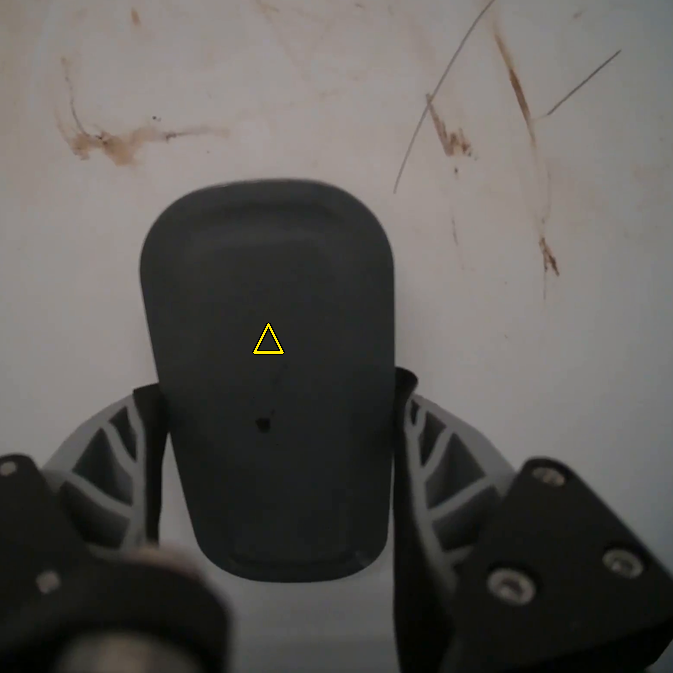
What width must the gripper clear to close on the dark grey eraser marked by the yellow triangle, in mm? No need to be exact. 58 millimeters
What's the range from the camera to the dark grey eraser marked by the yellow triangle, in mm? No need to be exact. 94 millimeters
